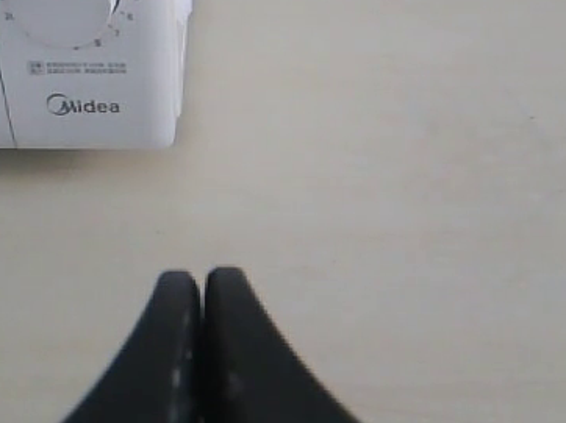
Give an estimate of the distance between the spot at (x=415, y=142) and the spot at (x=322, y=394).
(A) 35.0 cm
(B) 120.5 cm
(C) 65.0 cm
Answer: A
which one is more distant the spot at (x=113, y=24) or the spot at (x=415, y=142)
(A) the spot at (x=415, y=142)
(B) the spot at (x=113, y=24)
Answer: A
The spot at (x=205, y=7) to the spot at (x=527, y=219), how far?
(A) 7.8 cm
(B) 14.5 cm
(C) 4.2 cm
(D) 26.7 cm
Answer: D
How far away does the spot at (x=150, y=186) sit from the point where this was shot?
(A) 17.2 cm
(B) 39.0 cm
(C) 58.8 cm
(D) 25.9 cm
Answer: B
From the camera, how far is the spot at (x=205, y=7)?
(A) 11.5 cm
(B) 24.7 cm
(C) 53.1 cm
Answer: C
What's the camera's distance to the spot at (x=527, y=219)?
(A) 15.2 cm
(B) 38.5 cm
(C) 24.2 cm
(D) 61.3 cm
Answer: B
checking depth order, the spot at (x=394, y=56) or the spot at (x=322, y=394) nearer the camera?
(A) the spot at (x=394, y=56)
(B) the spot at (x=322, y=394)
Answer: B
